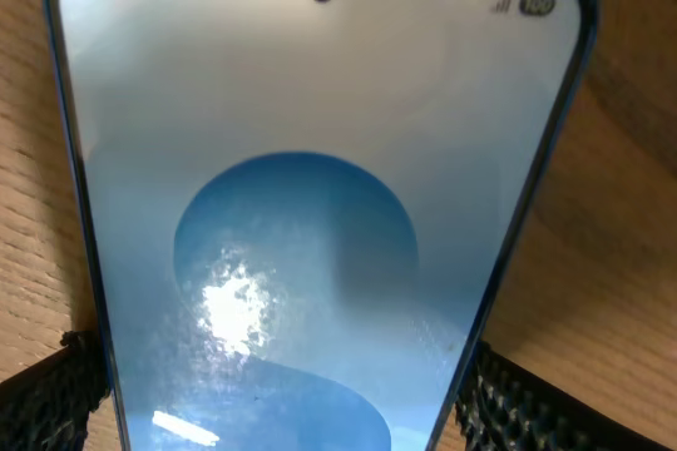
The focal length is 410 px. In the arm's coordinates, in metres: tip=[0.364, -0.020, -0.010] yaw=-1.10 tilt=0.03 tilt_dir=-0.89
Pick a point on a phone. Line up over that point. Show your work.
Phone: pixel (310, 137)
Going straight down, the gripper lands at: (274, 369)
Offset right in the picture ≈ 0.006 m
Offset up in the picture ≈ 0.055 m
Picture right, in the arm's axes = (cos(yaw), sin(yaw)) = (cos(-1.10), sin(-1.10)) = (0.454, -0.891)
Picture up, in the arm's axes = (-sin(yaw), cos(yaw)) = (0.891, 0.454)
Move = offset right × picture right + offset up × picture up = 0.006 × (0.454, -0.891) + 0.055 × (0.891, 0.454) = (0.052, 0.020) m
New position = tip + move = (0.364, -0.020) + (0.052, 0.020) = (0.416, 0.000) m
Distance to move = √(0.052² + 0.020²) = 0.056 m
Lined up to begin with (within 0.02 m)? 0.056 ≥ 0.02, so no
